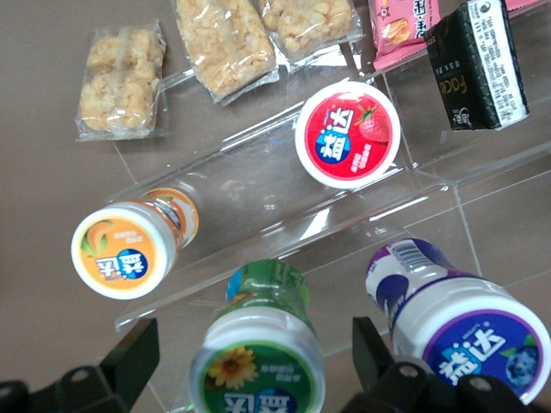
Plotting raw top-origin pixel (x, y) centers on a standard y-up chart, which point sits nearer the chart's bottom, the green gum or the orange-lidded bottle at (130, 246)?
The orange-lidded bottle
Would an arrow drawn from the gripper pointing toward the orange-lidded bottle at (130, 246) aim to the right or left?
Left
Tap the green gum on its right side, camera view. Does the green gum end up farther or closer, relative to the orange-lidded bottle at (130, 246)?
Closer
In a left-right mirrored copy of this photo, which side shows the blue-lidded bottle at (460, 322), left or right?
Left
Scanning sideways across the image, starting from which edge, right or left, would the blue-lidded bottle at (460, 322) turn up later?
Left
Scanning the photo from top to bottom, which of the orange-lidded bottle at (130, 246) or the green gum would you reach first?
The orange-lidded bottle
